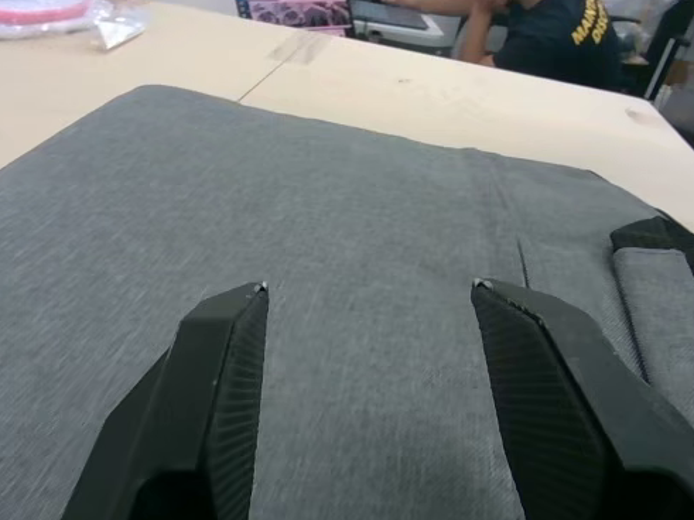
What's farther from the viewpoint: the spot at x=205, y=420 or the spot at x=287, y=318?
[A] the spot at x=205, y=420
[B] the spot at x=287, y=318
Answer: [B] the spot at x=287, y=318
Tell me the distance between the camera and the spot at x=423, y=389.
[A] 14.9 centimeters
[B] 58.1 centimeters
[C] 114.6 centimeters
[D] 29.5 centimeters
Answer: [A] 14.9 centimeters
For this image, is the spot at x=419, y=215 less than 50 centimeters away from the camera?
[A] No
[B] Yes
Answer: [B] Yes
